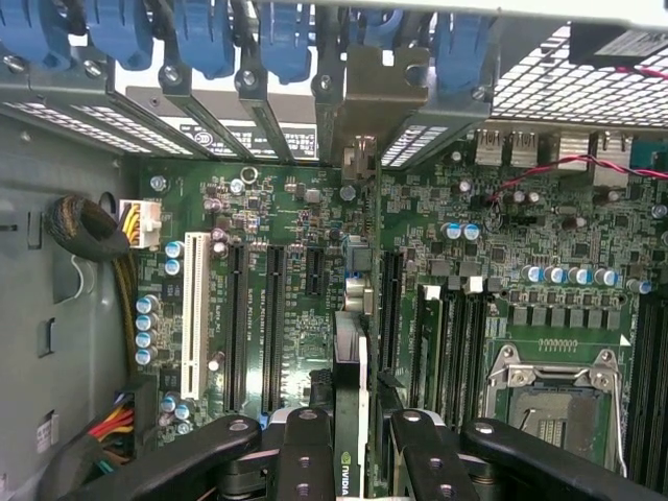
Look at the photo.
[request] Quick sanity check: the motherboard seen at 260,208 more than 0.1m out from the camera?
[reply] Yes
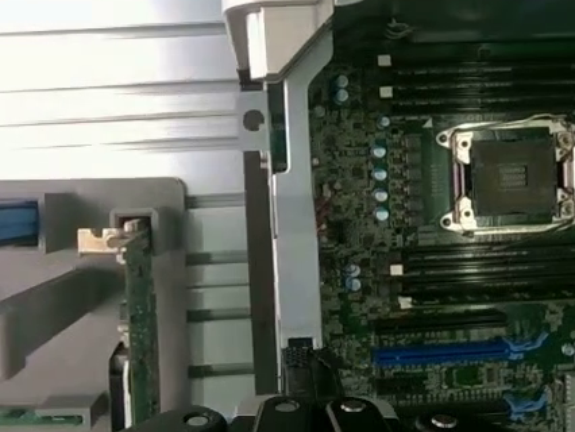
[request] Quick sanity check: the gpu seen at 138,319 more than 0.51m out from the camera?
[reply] No
